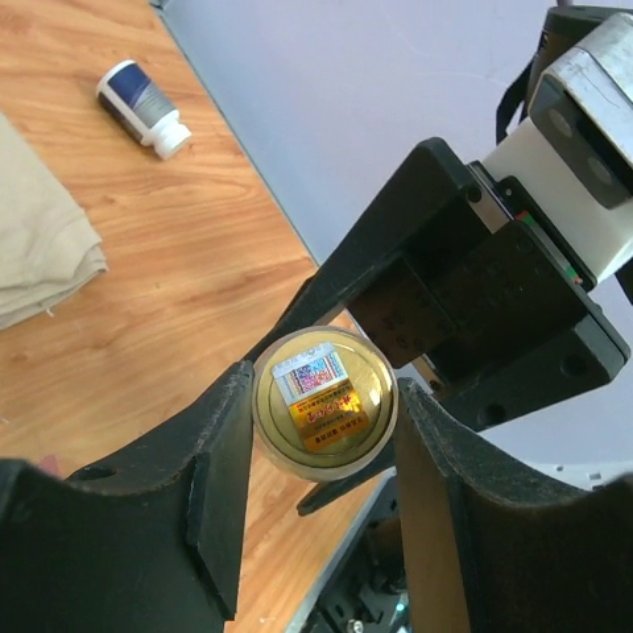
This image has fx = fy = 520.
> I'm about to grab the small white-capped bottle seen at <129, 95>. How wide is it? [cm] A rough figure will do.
Approximately 5 centimetres.
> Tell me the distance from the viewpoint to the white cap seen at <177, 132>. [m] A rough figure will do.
It's roughly 0.51 metres from the lens.
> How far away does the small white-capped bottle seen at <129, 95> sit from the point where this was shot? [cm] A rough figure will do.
That's 49 centimetres.
